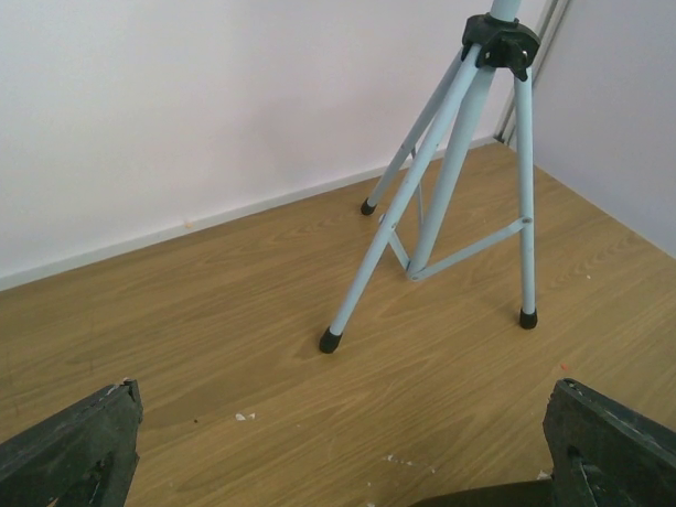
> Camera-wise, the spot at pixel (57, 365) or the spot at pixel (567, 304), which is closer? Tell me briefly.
That would be the spot at pixel (57, 365).
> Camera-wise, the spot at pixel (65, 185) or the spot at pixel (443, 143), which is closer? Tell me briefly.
That would be the spot at pixel (65, 185).
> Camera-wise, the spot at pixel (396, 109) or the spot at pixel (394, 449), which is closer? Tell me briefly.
That would be the spot at pixel (394, 449).
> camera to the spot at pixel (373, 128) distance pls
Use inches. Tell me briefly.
Looks like 26.4 inches.
